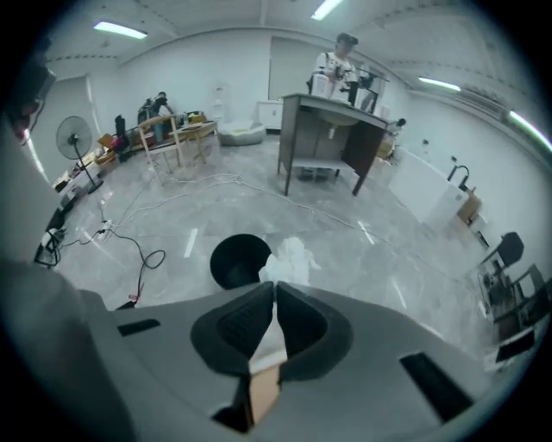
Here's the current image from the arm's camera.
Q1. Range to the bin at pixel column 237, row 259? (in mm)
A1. Approximately 584 millimetres

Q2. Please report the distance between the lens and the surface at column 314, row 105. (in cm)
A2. Approximately 61 centimetres

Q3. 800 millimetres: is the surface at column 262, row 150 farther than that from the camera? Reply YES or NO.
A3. YES

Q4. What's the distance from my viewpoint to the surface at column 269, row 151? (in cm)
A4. Approximately 189 centimetres

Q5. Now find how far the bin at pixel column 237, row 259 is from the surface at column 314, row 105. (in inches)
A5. Approximately 38 inches

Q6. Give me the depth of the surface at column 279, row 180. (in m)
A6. Approximately 1.26 metres

